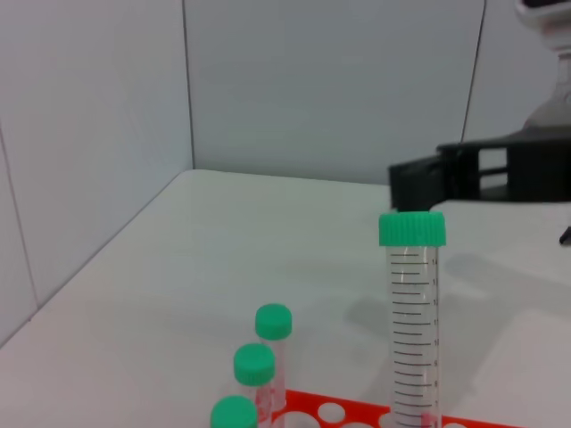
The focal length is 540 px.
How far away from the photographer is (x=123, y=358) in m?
0.439

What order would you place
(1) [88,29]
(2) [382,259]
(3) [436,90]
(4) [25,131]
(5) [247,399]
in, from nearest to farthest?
(5) [247,399] → (4) [25,131] → (1) [88,29] → (2) [382,259] → (3) [436,90]

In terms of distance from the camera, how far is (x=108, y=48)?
550 mm

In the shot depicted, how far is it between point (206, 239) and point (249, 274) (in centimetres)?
8.6

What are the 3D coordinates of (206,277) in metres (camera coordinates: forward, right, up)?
(0.546, -0.073, -0.062)

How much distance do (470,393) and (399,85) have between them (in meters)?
0.422

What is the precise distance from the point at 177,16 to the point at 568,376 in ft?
1.926

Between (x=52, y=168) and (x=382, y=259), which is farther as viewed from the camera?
(x=382, y=259)

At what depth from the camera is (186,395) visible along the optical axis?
1.333ft

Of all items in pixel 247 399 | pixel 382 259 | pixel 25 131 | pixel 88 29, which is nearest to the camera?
pixel 247 399

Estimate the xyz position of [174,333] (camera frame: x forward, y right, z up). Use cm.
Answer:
(46.9, -9.0, -10.1)

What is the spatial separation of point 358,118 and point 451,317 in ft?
1.089

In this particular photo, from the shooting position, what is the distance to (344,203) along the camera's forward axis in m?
0.709

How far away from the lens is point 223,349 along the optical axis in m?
0.452

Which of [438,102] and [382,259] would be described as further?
[438,102]

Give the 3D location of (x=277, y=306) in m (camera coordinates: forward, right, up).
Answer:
(0.310, -0.001, -0.051)

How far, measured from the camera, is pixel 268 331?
0.969 feet

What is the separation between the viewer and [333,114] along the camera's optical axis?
0.740 m

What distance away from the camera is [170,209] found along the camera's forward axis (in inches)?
26.67

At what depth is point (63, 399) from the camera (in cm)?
39.9

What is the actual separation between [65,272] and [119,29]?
0.829 ft

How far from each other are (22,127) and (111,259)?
0.176 m

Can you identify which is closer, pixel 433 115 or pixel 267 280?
pixel 267 280
